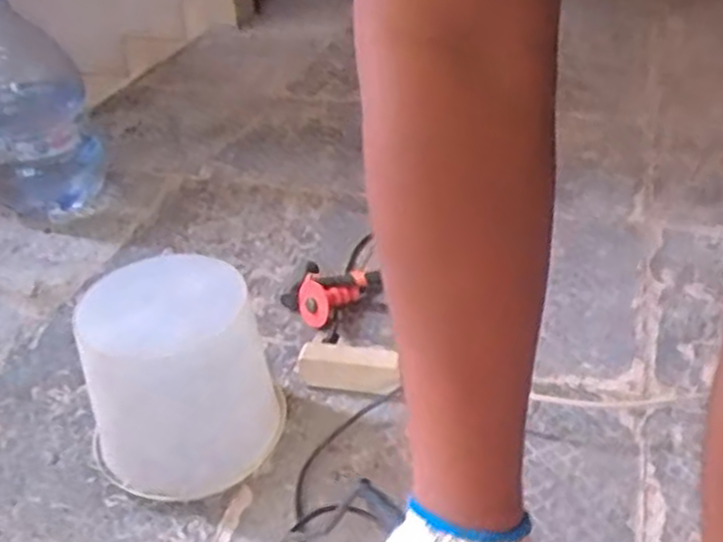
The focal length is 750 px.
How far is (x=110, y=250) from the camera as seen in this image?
4.993ft

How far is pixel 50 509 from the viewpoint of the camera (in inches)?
39.03

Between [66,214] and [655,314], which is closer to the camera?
[655,314]

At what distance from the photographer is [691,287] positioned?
1.304m

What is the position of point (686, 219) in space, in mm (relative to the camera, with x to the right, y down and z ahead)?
(668, -105, 1543)

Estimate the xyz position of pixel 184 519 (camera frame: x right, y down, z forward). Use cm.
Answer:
(-22.7, 31.9, 96.5)

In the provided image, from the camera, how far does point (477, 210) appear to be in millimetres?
327

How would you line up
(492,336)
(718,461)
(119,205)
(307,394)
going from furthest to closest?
(119,205) → (307,394) → (718,461) → (492,336)

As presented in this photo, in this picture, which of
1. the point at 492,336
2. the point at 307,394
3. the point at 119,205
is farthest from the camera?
the point at 119,205

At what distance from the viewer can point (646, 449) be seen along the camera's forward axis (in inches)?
40.29

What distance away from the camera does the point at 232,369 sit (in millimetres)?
1000

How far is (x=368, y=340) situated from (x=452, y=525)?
0.865 metres

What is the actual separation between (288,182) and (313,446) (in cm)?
80.2

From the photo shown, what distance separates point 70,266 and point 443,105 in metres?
1.316

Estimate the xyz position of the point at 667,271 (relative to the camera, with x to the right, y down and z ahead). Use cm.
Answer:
(55.4, 0.1, 135.8)

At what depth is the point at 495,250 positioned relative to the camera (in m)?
0.337

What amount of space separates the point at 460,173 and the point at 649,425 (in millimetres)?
864

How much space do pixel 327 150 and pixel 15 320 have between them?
0.796m

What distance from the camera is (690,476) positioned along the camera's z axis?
3.209 feet

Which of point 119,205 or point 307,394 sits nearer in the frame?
point 307,394

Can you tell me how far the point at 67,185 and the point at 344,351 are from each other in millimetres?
808

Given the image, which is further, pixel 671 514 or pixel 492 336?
pixel 671 514

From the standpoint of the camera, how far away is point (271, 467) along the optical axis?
40.43 inches
